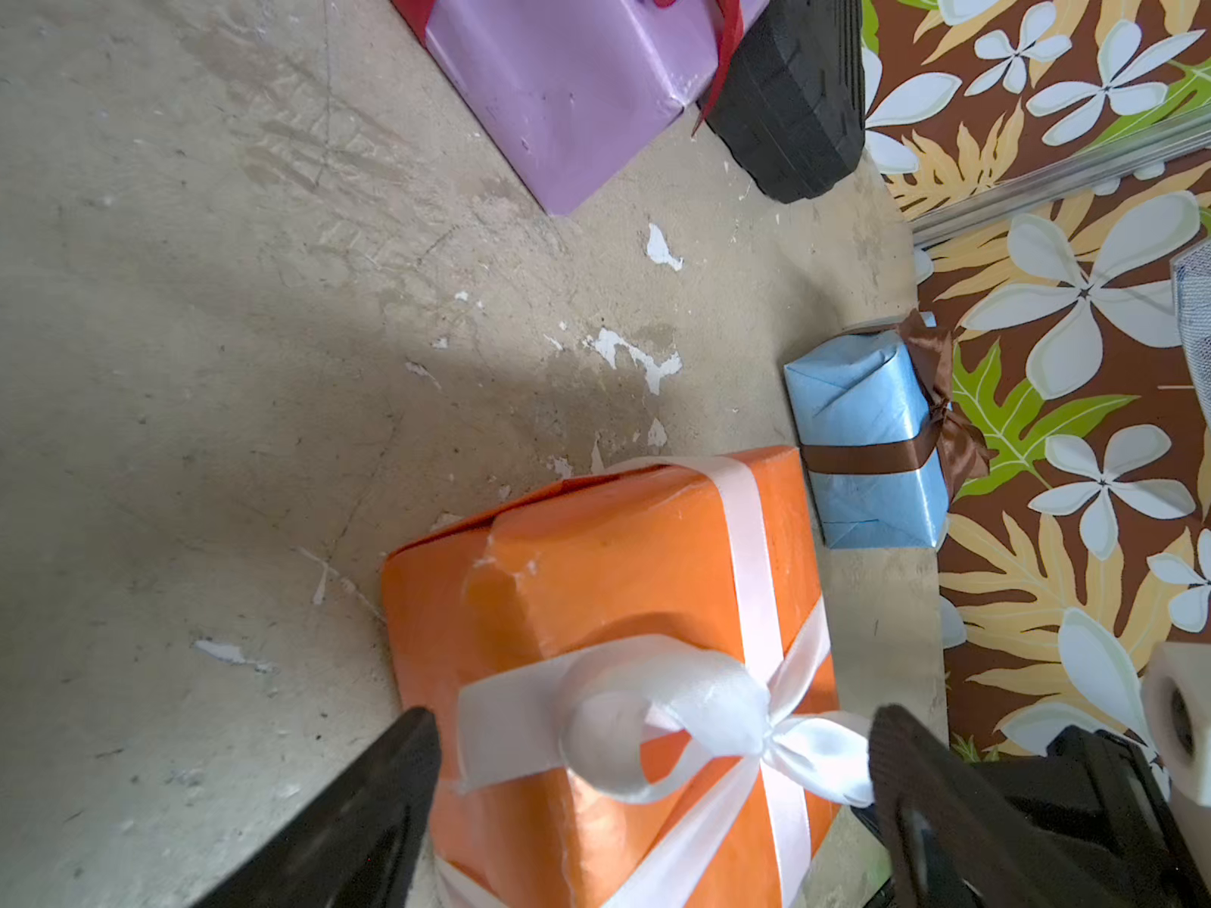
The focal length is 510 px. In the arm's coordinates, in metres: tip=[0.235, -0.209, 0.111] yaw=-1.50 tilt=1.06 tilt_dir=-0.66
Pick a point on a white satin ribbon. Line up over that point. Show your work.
White satin ribbon: at (572, 710)
Going straight down, the gripper lands at: (626, 728)
Offset right in the picture ≈ -0.007 m
Offset up in the picture ≈ 0.002 m
Picture right, in the arm's axes = (cos(yaw), sin(yaw)) = (cos(-1.50), sin(-1.50)) = (0.071, -0.997)
Picture up, in the arm's axes = (-sin(yaw), cos(yaw)) = (0.997, 0.071)
Move = offset right × picture right + offset up × picture up = -0.007 × (0.071, -0.997) + 0.002 × (0.997, 0.071) = (0.001, 0.007) m
New position = tip + move = (0.235, -0.209) + (0.001, 0.007) = (0.236, -0.202) m
Distance to move = √(0.001² + 0.007²) = 0.007 m
Already lined up (within 0.02 m)? 0.007 < 0.02, so yes
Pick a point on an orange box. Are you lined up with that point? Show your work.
Orange box: at (602, 559)
Going straight down, the gripper lands at: (626, 728)
Offset right in the picture ≈ 0.004 m
Offset up in the picture ≈ 0.031 m
Picture right, in the arm's axes = (cos(yaw), sin(yaw)) = (cos(-1.50), sin(-1.50)) = (0.071, -0.997)
Picture up, in the arm's axes = (-sin(yaw), cos(yaw)) = (0.997, 0.071)
Move = offset right × picture right + offset up × picture up = 0.004 × (0.071, -0.997) + 0.031 × (0.997, 0.071) = (0.031, -0.002) m
New position = tip + move = (0.235, -0.209) + (0.031, -0.002) = (0.266, -0.211) m
Distance to move = √(0.031² + (-0.002)²) = 0.031 m
Lined up (within 0.02 m)? 0.031 ≥ 0.02, so no
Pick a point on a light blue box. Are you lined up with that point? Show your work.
Light blue box: at (855, 392)
Going straight down, the gripper lands at: (626, 728)
Offset right in the picture ≈ 0.245 m
Offset up in the picture ≈ 0.138 m
Picture right, in the arm's axes = (cos(yaw), sin(yaw)) = (cos(-1.50), sin(-1.50)) = (0.071, -0.997)
Picture up, in the arm's axes = (-sin(yaw), cos(yaw)) = (0.997, 0.071)
Move = offset right × picture right + offset up × picture up = 0.245 × (0.071, -0.997) + 0.138 × (0.997, 0.071) = (0.155, -0.234) m
New position = tip + move = (0.235, -0.209) + (0.155, -0.234) = (0.390, -0.443) m
Distance to move = √(0.155² + (-0.234)²) = 0.281 m
Lined up (within 0.02 m)? 0.281 ≥ 0.02, so no
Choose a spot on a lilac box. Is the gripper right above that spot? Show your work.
Lilac box: at (572, 77)
Going straight down, the gripper lands at: (626, 728)
Offset right in the picture ≈ 0.008 m, after correcting for the viewing angle (in raw pixels, the point is left of the landing spot)
Offset up in the picture ≈ 0.180 m
Picture right, in the arm's axes = (cos(yaw), sin(yaw)) = (cos(-1.50), sin(-1.50)) = (0.071, -0.997)
Picture up, in the arm's axes = (-sin(yaw), cos(yaw)) = (0.997, 0.071)
Move = offset right × picture right + offset up × picture up = 0.008 × (0.071, -0.997) + 0.180 × (0.997, 0.071) = (0.180, 0.005) m
New position = tip + move = (0.235, -0.209) + (0.180, 0.005) = (0.415, -0.204) m
Distance to move = √(0.180² + 0.005²) = 0.180 m
Lined up (within 0.02 m)? 0.180 ≥ 0.02, so no
